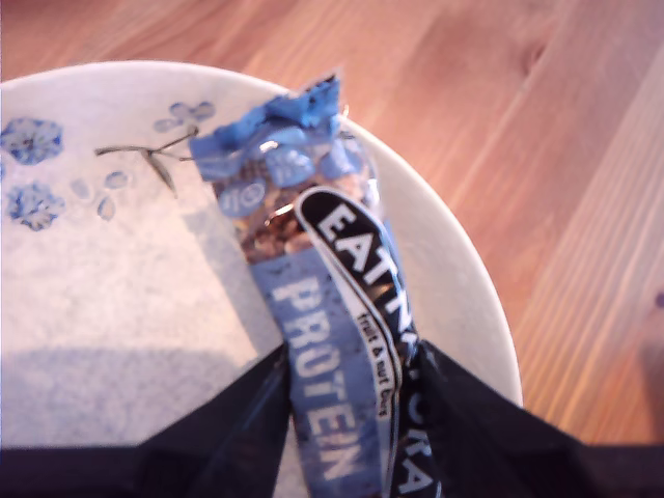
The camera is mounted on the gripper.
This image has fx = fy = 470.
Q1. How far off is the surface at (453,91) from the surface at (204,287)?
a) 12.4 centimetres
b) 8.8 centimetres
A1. a) 12.4 centimetres

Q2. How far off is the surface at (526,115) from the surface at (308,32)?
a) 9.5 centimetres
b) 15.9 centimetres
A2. a) 9.5 centimetres

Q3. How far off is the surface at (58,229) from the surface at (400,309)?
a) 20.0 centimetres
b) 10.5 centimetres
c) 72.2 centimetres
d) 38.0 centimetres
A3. b) 10.5 centimetres

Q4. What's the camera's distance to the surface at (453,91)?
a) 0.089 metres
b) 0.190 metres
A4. b) 0.190 metres

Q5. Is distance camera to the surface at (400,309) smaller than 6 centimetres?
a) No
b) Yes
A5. a) No

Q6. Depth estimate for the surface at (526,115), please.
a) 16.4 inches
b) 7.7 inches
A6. b) 7.7 inches

